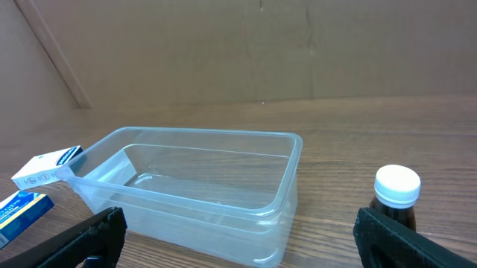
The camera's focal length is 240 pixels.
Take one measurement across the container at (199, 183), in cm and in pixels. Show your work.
True span ≈ 15.6 cm
Edges: (172, 242), (182, 128)
Span in the image = √((182 - 172)² + (242 - 128)²) = 114 px
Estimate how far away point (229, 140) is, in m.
0.34
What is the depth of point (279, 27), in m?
0.55
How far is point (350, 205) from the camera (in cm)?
30.7
